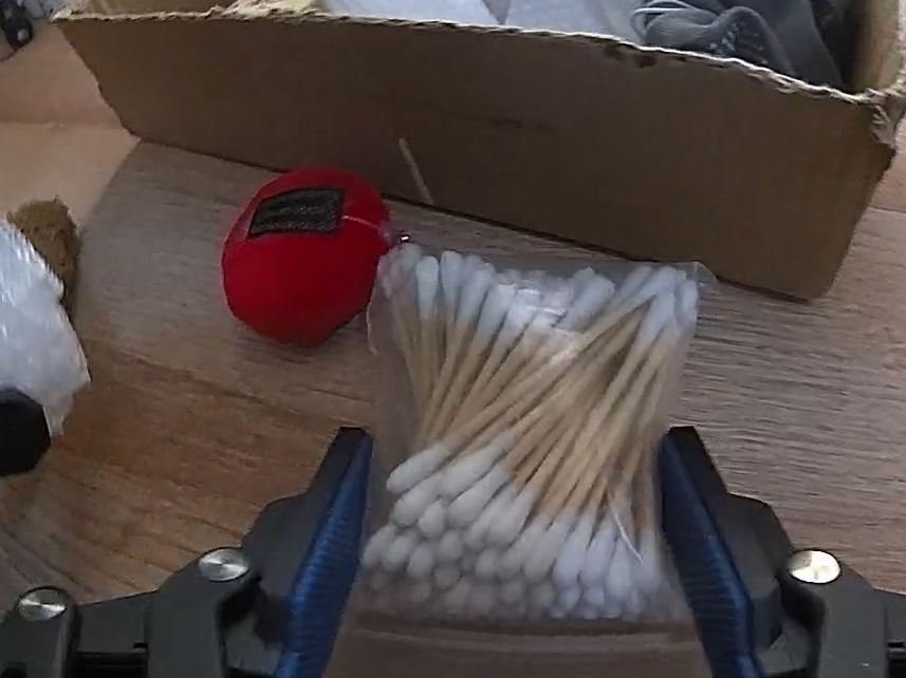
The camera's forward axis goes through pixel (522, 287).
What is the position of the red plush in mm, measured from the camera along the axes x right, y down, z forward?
[-50, -4, 149]
